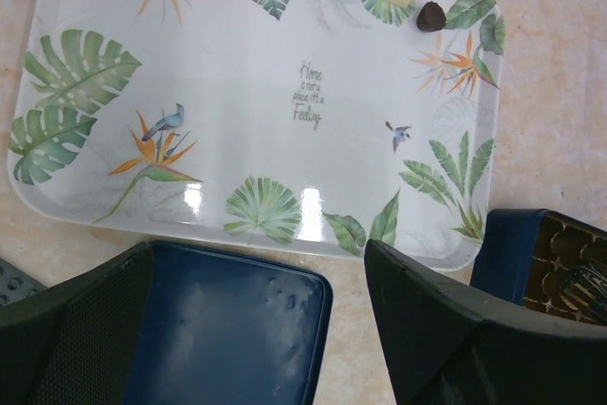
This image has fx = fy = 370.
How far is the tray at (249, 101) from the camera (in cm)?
35.8
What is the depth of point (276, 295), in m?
0.339
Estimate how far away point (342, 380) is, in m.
0.356
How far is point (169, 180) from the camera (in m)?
0.313
